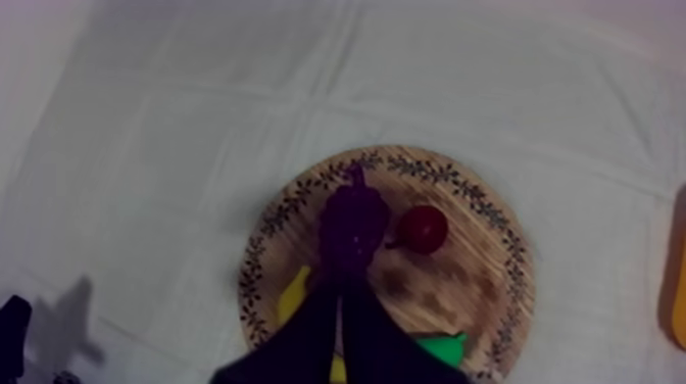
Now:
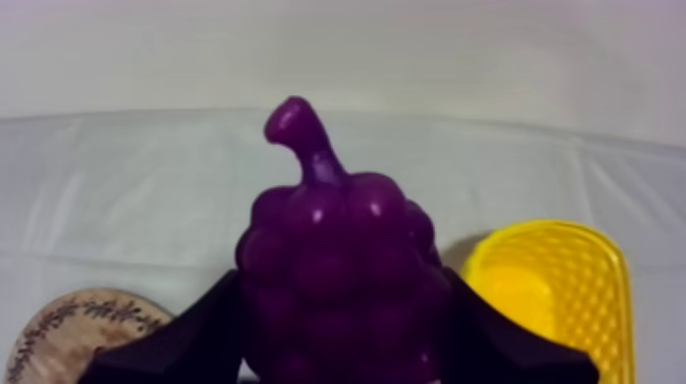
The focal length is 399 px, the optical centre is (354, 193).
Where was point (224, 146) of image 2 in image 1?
[532, 47]
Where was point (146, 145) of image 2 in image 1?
[456, 26]
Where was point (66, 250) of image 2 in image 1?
[364, 104]
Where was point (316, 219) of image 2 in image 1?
moved
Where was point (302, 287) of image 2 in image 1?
moved
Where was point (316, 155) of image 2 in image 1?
moved
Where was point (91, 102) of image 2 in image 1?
out of view
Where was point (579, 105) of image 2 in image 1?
out of view
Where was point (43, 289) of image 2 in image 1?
[328, 139]
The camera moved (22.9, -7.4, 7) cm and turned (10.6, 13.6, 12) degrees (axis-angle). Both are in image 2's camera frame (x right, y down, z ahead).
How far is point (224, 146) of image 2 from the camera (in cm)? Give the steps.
In image 1: (532, 47)
Lens distortion: too large to triangulate
Estimated depth ~ 44.1 cm
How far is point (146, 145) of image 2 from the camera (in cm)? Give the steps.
In image 1: (456, 26)
Lens distortion: too large to triangulate
Estimated depth ~ 43.2 cm
